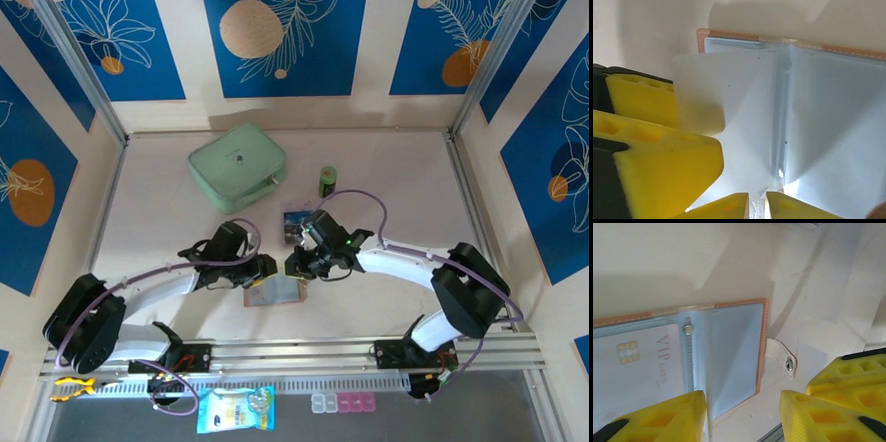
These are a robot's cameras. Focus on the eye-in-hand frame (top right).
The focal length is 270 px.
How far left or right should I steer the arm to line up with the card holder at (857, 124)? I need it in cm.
Right 4.7 centimeters
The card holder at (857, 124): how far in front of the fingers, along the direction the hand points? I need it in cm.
4.1 centimeters
